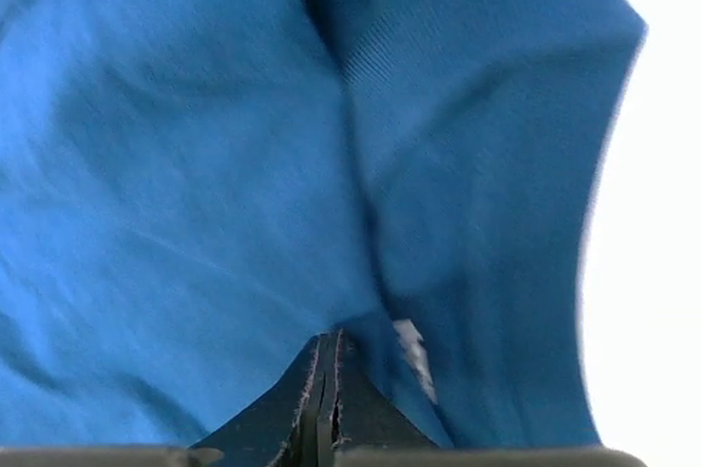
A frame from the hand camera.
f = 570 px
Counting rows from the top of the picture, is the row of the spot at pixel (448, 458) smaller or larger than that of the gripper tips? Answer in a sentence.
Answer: The row number is larger for the spot at pixel (448, 458).
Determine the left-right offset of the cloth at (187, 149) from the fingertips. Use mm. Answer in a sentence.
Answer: Measured sideways from the fingers, the position of the cloth at (187, 149) is 36 millimetres left.
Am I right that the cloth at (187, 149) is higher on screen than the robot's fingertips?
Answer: Yes.
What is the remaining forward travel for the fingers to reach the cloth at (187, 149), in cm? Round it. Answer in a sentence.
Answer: Only counting the approach direction, the cloth at (187, 149) is forward of the fingertip plane by 3 centimetres.
